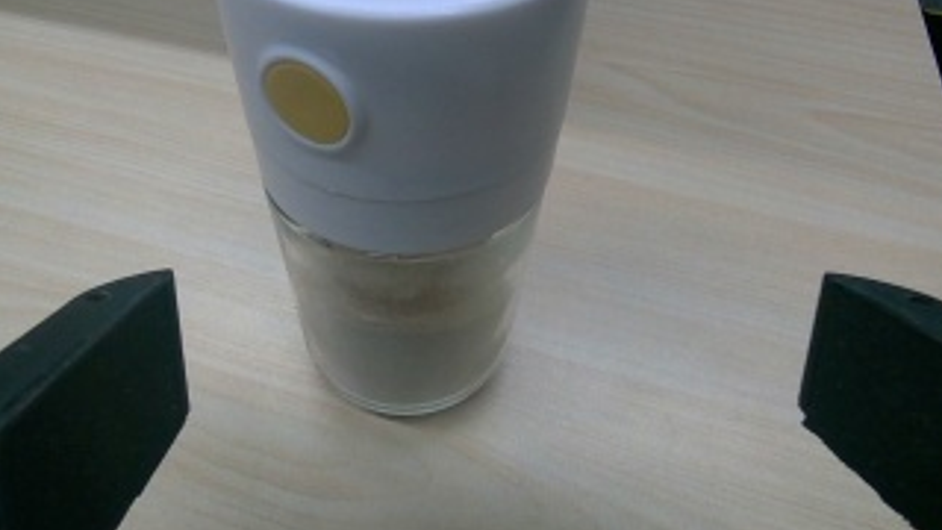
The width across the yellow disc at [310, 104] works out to 17 millimeters.
